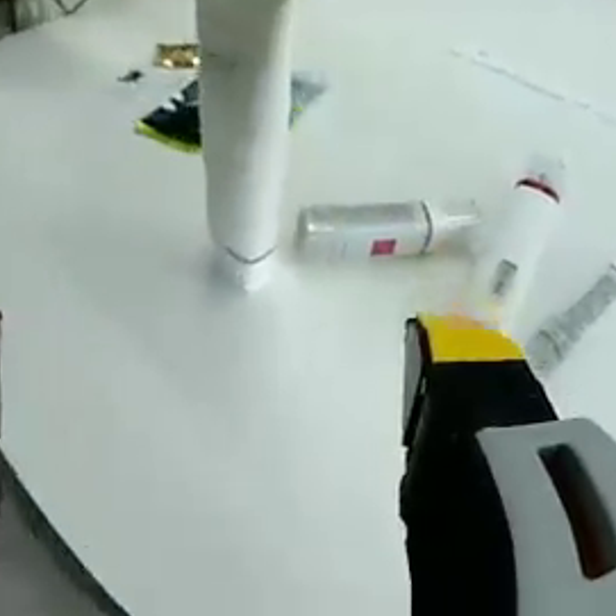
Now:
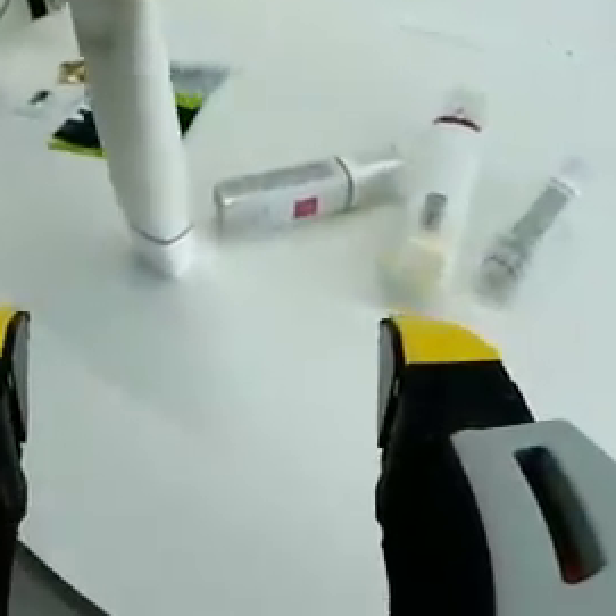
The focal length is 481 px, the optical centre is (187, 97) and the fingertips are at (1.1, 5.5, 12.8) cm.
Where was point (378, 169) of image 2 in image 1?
[457, 222]
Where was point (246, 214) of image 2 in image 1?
[327, 243]
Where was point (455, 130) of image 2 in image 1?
[535, 196]
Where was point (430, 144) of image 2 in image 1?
[510, 206]
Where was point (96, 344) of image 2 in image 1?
[159, 345]
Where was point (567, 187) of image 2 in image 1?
out of view
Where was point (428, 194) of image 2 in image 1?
[500, 260]
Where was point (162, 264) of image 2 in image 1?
[235, 275]
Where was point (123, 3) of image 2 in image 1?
[257, 34]
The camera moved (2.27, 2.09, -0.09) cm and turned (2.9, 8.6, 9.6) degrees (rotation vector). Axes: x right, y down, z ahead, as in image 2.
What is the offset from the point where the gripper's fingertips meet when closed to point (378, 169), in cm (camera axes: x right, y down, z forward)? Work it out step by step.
Same point in image 1: (457, 222)
Lens distortion: too large to triangulate
Depth by eye: about 28.9 cm
Right of the camera: about 12.3 cm
Down from the camera: about 4.6 cm
Offset = (right, down, depth) - fingertips = (12.3, 4.6, 28.9) - (1.1, 5.5, 12.8) = (11.2, -0.9, 16.1) cm
Between the fingers? no
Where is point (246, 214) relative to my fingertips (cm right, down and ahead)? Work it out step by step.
Same point in image 1: (327, 243)
Lens distortion: too large to triangulate
Depth by eye: about 28.1 cm
Right of the camera: about 3.6 cm
Down from the camera: about 7.1 cm
Offset = (right, down, depth) - fingertips = (3.6, 7.1, 28.1) - (1.1, 5.5, 12.8) = (2.5, 1.6, 15.3) cm
Between the fingers? no
